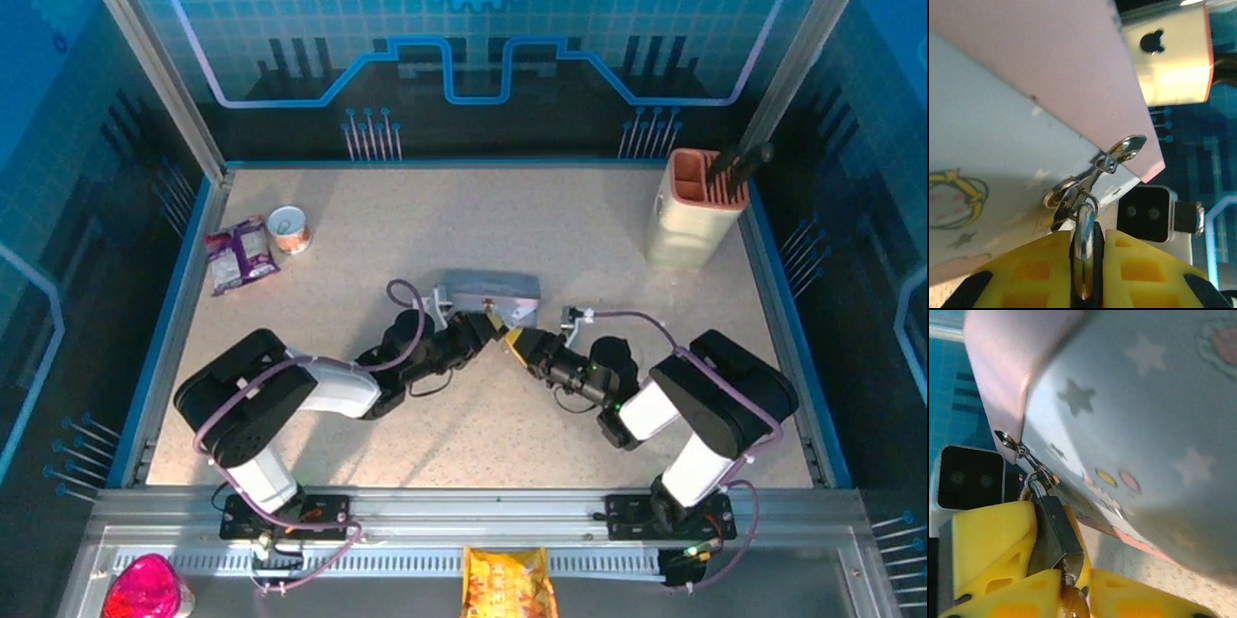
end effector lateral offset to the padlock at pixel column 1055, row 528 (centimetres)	left by 0.6
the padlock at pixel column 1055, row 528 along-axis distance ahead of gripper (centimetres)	0.9
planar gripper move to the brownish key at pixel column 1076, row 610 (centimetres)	right by 0.1; down by 1.0
